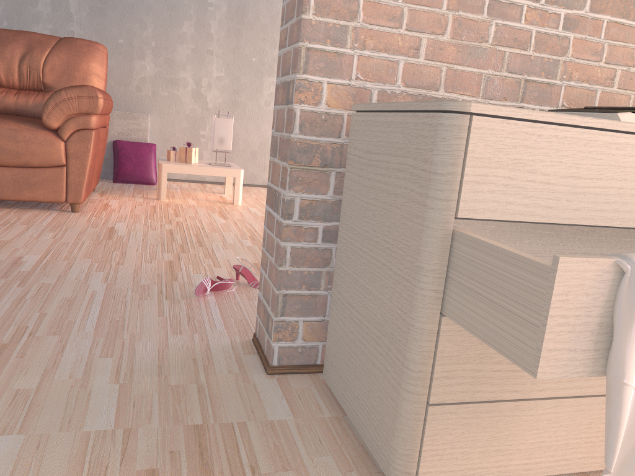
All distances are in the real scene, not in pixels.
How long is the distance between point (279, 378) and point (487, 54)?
864mm

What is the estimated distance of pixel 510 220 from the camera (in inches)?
31.6

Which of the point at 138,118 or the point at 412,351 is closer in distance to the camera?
the point at 412,351

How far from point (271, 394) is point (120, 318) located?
56cm

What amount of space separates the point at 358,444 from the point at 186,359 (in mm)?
480

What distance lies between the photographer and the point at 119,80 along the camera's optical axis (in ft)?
14.3

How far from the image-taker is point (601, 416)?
0.94 meters

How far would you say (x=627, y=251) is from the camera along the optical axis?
1.06 metres

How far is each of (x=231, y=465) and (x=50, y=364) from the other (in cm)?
53

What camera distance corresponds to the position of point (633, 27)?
4.34ft

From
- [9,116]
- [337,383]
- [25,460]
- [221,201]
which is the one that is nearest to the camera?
[25,460]

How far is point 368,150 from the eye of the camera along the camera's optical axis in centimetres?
102

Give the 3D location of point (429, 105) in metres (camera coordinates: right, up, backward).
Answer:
(0.16, 0.19, -0.80)

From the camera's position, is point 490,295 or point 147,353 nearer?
point 490,295

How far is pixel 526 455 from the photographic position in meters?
0.91

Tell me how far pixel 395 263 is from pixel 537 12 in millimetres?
757

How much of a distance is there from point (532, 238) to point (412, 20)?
0.53 m

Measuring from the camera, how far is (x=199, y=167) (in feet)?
11.7

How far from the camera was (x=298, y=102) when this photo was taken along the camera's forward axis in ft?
3.73

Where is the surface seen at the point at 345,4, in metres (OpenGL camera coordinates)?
(0.06, 0.48, -1.12)

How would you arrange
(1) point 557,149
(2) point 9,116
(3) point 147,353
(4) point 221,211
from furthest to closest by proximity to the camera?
(4) point 221,211 → (2) point 9,116 → (3) point 147,353 → (1) point 557,149

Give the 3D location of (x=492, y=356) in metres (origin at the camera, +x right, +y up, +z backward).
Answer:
(0.27, -0.18, -0.85)

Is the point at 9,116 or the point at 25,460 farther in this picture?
the point at 9,116
